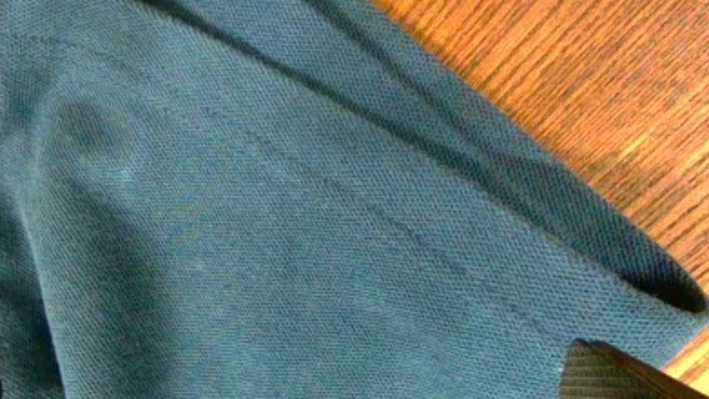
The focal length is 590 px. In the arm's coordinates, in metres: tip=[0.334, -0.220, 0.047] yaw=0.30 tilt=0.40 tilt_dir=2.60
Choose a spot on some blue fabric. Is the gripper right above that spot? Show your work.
Blue fabric: pixel (289, 267)
Going straight down, the gripper lands at: (355, 260)
Offset right in the picture ≈ -0.018 m
Offset up in the picture ≈ -0.004 m
Picture right, in the arm's axes = (cos(yaw), sin(yaw)) = (cos(0.30), sin(0.30)) = (0.955, 0.296)
Picture up, in the arm's axes = (-sin(yaw), cos(yaw)) = (-0.296, 0.955)
Move = offset right × picture right + offset up × picture up = -0.018 × (0.955, 0.296) + (-0.004) × (-0.296, 0.955) = (-0.016, -0.009) m
Goal = tip + move = (0.334, -0.220) + (-0.016, -0.009) = (0.318, -0.229) m
Length of the move = √((-0.016)² + (-0.009)²) = 0.018 m
Lined up (within 0.02 m)? 0.018 < 0.02, so yes
